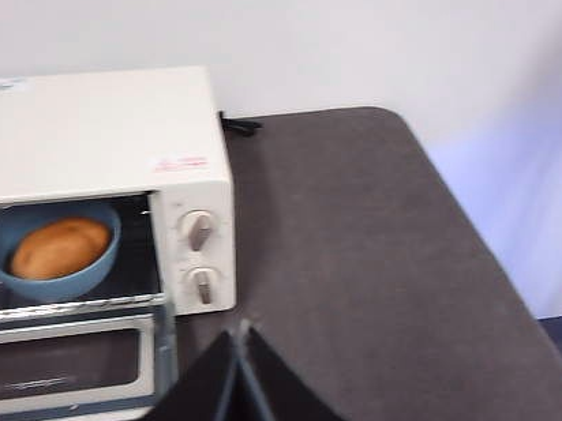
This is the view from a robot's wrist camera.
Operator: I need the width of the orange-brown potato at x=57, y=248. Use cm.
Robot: about 5.1 cm
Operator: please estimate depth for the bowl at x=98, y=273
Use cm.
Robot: about 58.7 cm
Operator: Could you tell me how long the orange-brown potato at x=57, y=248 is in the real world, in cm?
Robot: about 10.0 cm
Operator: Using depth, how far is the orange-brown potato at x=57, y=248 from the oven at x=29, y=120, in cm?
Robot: about 12.8 cm
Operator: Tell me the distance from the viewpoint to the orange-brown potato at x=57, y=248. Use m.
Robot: about 0.571 m
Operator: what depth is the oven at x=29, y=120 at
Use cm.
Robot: about 59.1 cm
